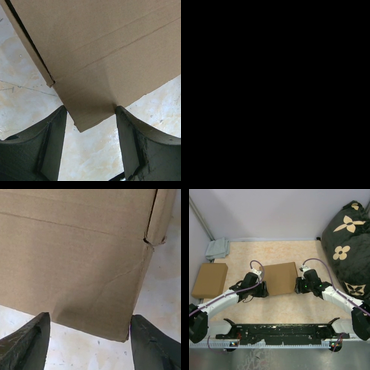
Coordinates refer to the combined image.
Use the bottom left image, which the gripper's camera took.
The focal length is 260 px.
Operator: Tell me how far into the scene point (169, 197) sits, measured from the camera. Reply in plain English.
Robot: The camera is separated from point (169, 197) by 147 millimetres.
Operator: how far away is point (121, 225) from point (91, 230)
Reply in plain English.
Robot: The vector from point (91, 230) to point (121, 225) has a length of 17 millimetres.
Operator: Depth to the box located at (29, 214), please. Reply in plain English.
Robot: The distance between the lens and the box located at (29, 214) is 153 millimetres.
